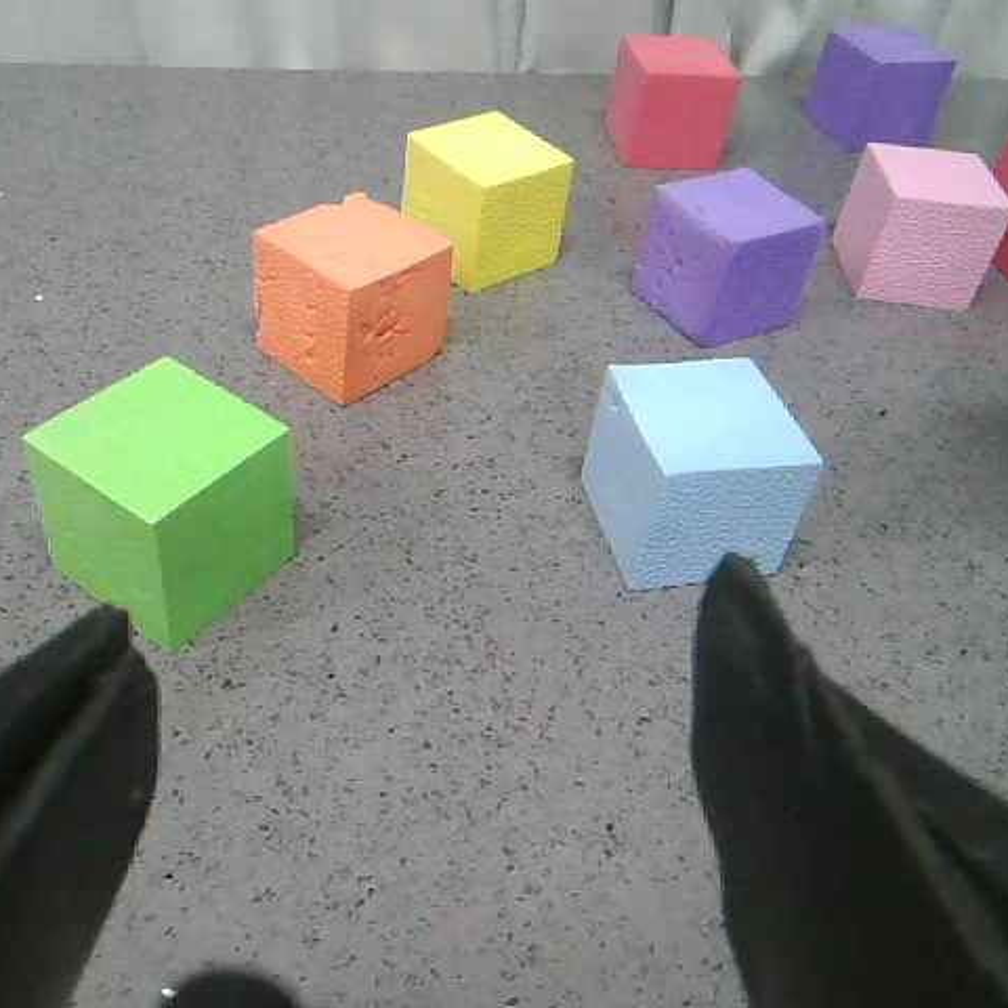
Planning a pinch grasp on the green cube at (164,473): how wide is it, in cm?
9 cm
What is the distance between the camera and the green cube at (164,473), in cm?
32 cm
